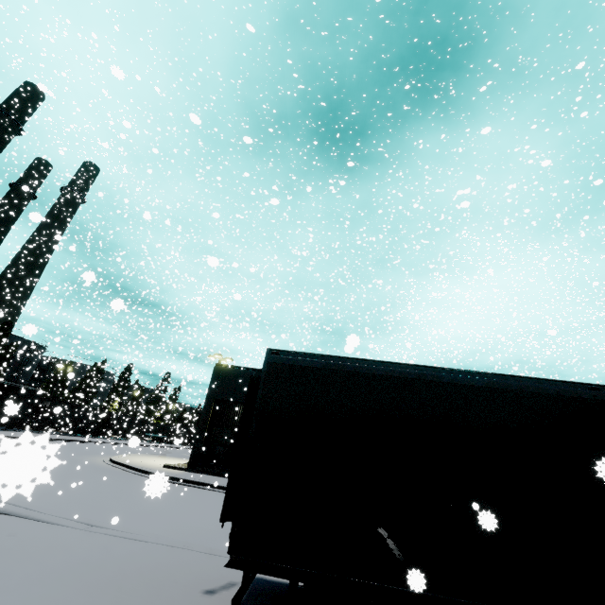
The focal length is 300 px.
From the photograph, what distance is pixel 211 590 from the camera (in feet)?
16.5

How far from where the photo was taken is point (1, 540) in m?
5.70

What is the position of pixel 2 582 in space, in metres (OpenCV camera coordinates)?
(-4.29, 4.00, 4.32)

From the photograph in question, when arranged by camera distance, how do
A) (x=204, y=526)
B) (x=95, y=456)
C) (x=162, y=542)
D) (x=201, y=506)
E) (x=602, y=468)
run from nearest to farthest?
(x=602, y=468)
(x=162, y=542)
(x=204, y=526)
(x=201, y=506)
(x=95, y=456)

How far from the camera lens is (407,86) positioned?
26.4 ft

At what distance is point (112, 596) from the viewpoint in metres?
4.41

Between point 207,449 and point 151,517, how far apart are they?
1318cm

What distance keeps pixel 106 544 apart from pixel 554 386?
887 cm

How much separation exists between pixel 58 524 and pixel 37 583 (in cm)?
327

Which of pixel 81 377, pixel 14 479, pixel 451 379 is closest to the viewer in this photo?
pixel 14 479

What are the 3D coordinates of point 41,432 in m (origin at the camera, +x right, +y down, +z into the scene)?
(-34.40, 17.11, 39.81)

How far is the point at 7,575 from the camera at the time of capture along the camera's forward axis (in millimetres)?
4527

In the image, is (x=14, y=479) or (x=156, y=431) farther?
(x=156, y=431)

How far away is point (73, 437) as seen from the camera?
41.4m

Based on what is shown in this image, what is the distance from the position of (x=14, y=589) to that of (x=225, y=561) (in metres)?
3.53

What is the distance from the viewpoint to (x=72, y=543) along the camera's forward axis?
6.07 m

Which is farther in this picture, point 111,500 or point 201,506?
point 201,506

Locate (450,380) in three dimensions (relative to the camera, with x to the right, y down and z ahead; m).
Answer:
(2.25, 1.19, 4.61)

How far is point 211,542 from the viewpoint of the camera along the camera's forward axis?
27.3 feet

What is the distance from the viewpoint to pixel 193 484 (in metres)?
17.4

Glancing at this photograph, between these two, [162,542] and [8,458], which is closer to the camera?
[8,458]

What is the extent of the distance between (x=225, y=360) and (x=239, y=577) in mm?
26459

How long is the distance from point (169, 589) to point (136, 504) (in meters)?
8.05
